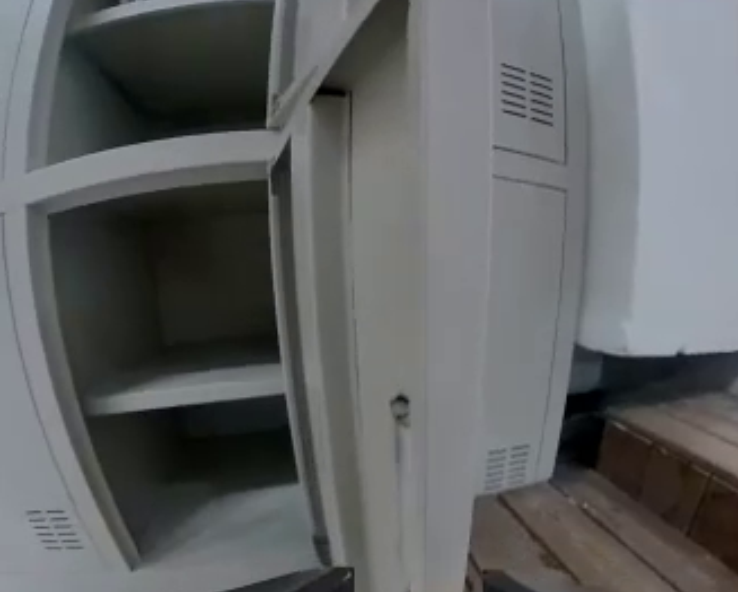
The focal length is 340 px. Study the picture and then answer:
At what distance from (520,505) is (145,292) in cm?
70.0

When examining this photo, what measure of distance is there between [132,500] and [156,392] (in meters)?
0.17

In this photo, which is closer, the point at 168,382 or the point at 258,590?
the point at 258,590

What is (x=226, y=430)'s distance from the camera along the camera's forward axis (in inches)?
25.64

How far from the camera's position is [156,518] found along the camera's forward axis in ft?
1.32

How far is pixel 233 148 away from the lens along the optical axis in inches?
12.41

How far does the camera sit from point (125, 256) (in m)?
0.52

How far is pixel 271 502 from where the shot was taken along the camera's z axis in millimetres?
442

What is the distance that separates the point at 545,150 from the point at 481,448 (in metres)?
0.36

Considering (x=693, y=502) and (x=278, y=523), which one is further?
(x=278, y=523)

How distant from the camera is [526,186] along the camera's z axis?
365 millimetres

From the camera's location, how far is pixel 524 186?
0.36 meters

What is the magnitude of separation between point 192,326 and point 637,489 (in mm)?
796

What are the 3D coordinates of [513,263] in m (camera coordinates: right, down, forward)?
(0.158, -0.042, 0.367)

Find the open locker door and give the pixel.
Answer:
(429,272)

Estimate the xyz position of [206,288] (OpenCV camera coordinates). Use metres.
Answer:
(-0.305, -0.025, 0.646)

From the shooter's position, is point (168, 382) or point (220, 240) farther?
point (220, 240)

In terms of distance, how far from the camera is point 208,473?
523mm
